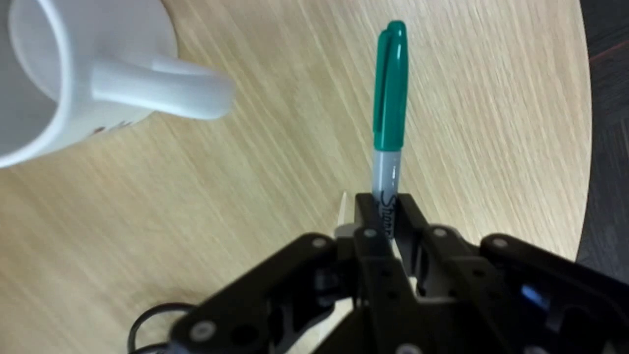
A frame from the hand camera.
object width the green cap at pixel (x=391, y=65) - 0.013 m.
longest side of the green cap at pixel (x=391, y=65) - 0.052 m.
range to the green cap at pixel (x=391, y=65) - 0.148 m.
